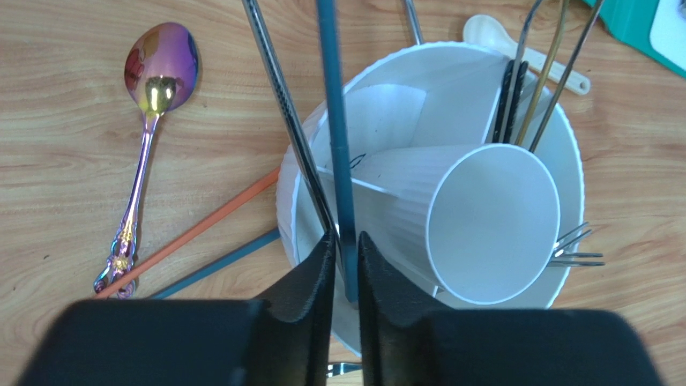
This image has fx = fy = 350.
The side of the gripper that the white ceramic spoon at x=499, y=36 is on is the right.
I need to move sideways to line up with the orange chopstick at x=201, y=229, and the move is 8.9 centimetres to the left.
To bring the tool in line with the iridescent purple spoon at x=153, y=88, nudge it left.
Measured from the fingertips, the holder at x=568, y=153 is 12.4 centimetres away.
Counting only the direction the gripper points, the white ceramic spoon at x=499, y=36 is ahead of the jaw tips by 17.0 centimetres.
